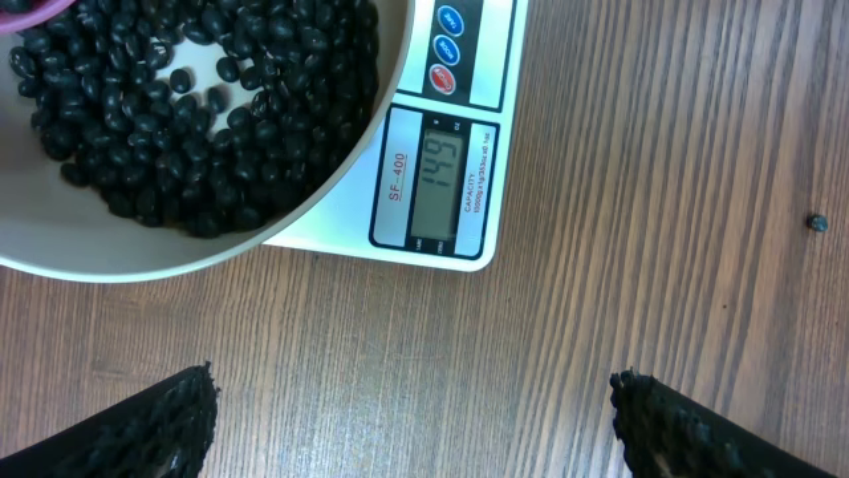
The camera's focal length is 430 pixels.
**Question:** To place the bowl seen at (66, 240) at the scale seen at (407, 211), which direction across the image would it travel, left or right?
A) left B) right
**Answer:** B

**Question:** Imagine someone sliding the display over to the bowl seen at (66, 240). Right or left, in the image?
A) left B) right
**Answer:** A

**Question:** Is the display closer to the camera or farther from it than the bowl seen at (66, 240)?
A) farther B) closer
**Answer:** A

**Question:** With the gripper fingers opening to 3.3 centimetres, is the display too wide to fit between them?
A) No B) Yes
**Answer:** A

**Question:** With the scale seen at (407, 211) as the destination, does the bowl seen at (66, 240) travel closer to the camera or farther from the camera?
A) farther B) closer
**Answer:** A

